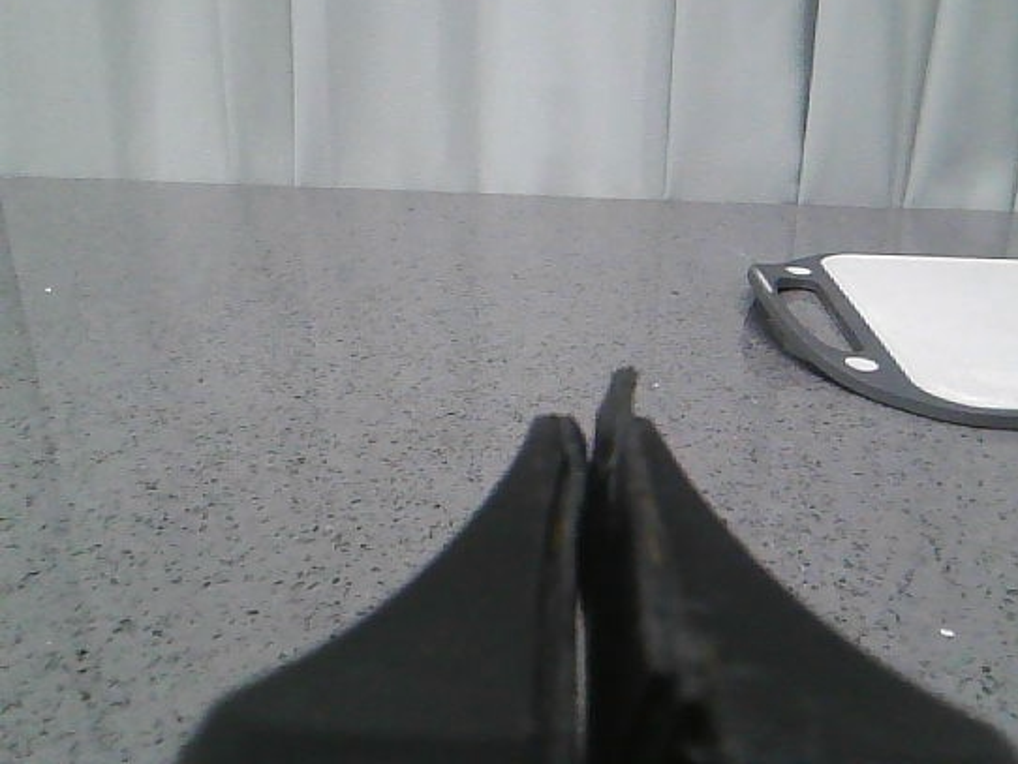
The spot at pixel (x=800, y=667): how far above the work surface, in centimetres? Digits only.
12.8
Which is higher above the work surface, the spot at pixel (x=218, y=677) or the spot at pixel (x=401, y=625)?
spot at pixel (x=401, y=625)
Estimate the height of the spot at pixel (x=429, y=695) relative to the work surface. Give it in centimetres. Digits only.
13.0
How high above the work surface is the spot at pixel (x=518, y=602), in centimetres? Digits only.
12.7
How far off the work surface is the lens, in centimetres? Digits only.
17.4
